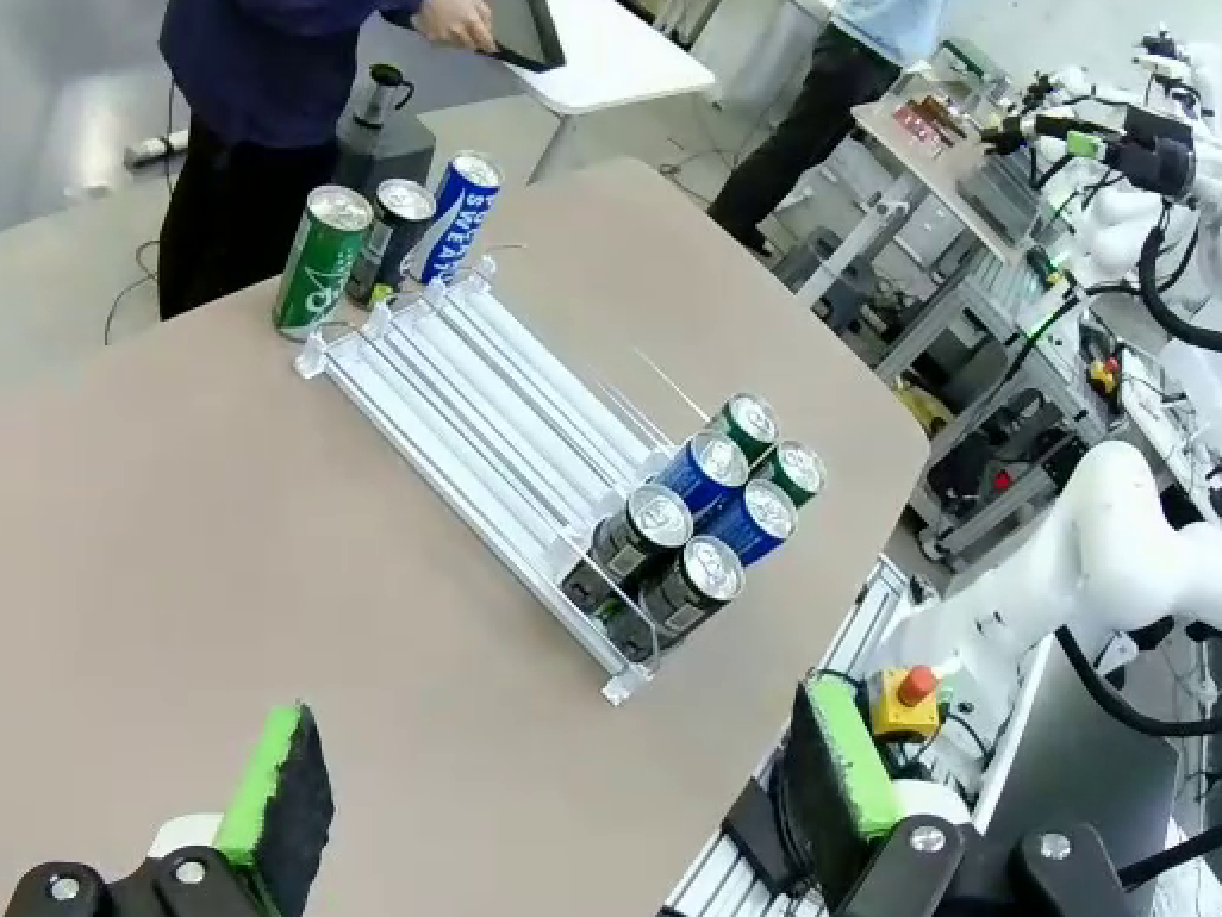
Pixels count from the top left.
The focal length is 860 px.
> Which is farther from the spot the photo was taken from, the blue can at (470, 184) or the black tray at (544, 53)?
The black tray.
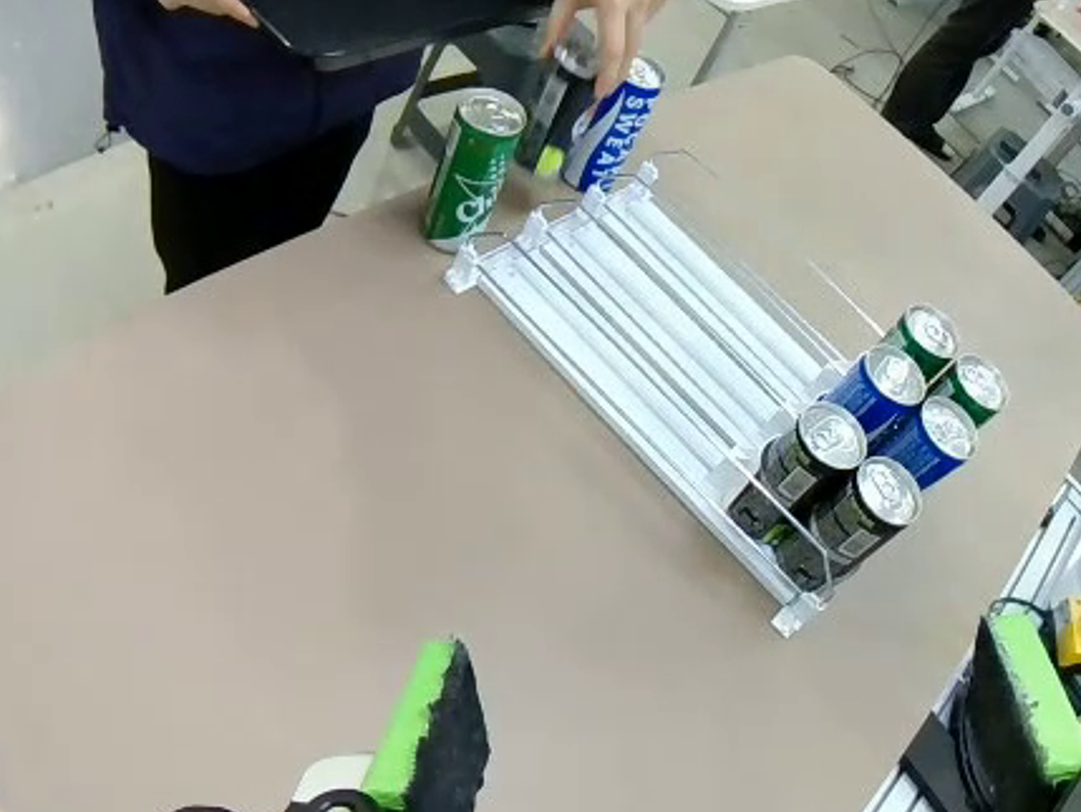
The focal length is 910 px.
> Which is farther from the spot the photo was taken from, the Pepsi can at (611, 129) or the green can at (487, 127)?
The Pepsi can.
